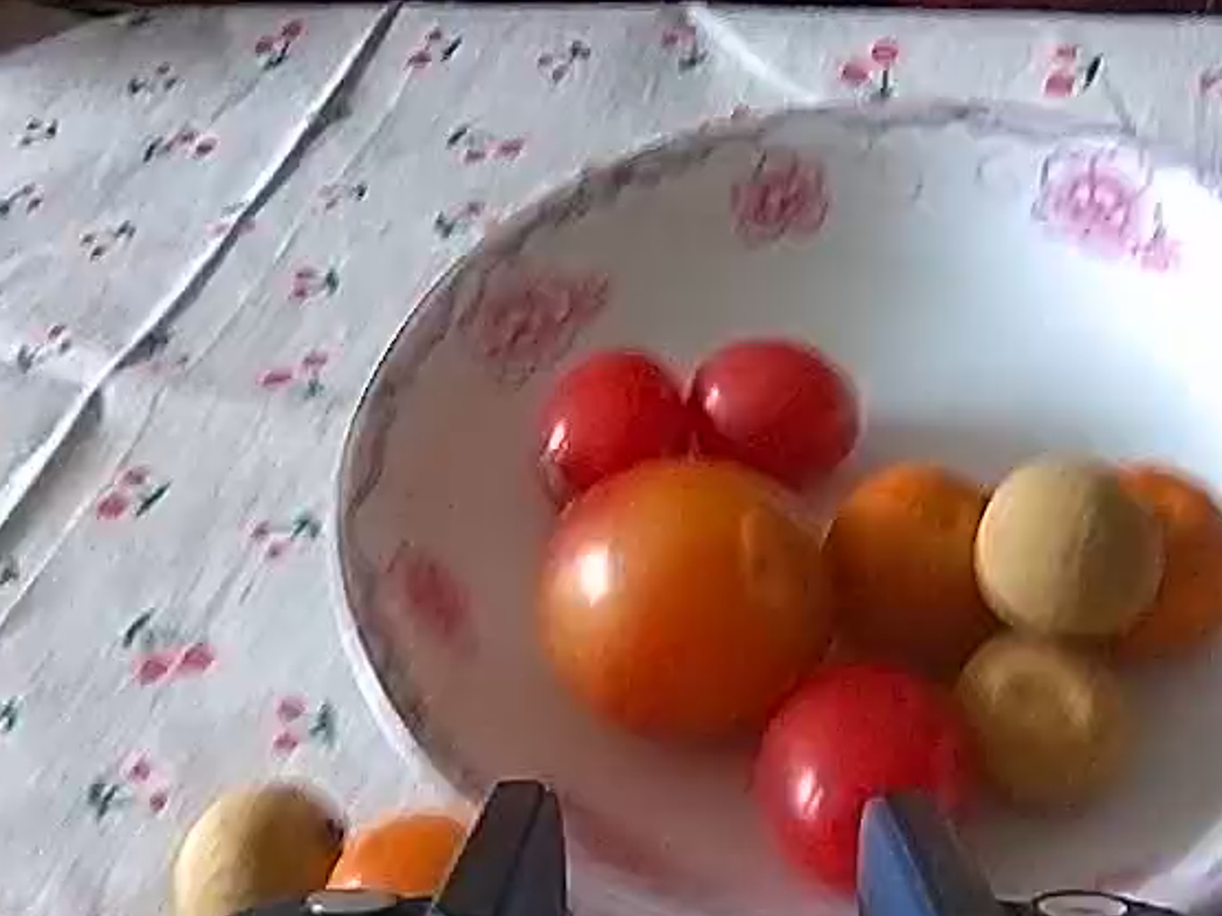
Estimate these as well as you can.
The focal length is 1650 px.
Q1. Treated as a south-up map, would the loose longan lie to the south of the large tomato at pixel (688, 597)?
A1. No.

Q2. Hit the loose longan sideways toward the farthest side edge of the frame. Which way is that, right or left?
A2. Right.

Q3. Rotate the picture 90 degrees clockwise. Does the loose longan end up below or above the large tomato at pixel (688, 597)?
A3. Above.

